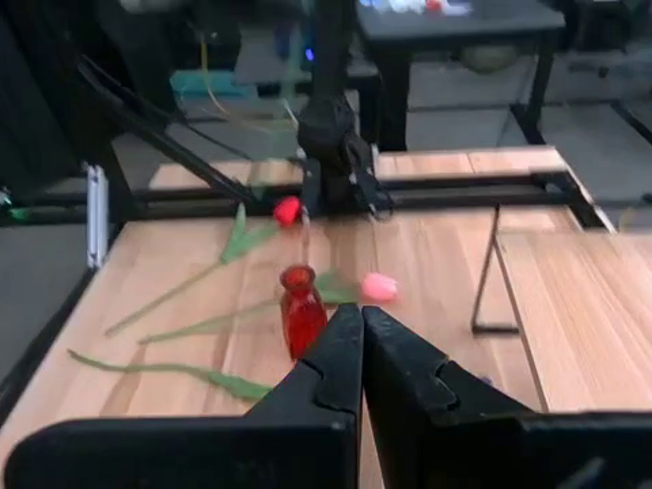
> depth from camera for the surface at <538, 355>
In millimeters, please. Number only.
320
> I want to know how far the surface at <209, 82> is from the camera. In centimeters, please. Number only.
330.2
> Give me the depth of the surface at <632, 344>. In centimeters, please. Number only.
32.2
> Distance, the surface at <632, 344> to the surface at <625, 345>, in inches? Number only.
0.2
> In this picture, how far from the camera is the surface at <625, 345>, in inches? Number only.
12.7
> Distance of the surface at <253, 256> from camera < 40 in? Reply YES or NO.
YES.
